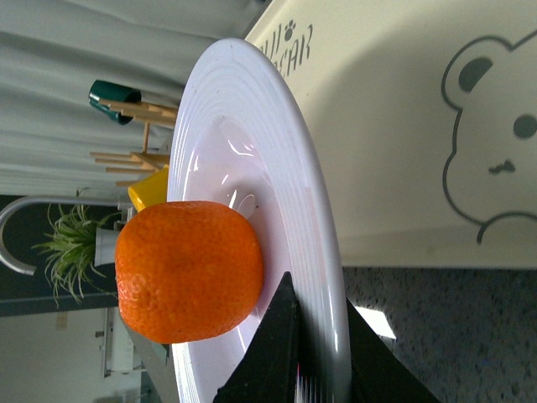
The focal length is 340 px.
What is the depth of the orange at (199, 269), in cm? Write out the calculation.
Actual size ≈ 6.4 cm
Opposite edges: (117, 277), (262, 264)
Apparent size = √((262 - 117)² + (277 - 264)²) = 146 px
Depth = focal length · actual size / apparent size = 340 · 6.4 / 146 = 14.9 cm
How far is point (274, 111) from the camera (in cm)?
8.7
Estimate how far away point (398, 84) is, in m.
0.20
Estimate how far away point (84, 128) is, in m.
0.77
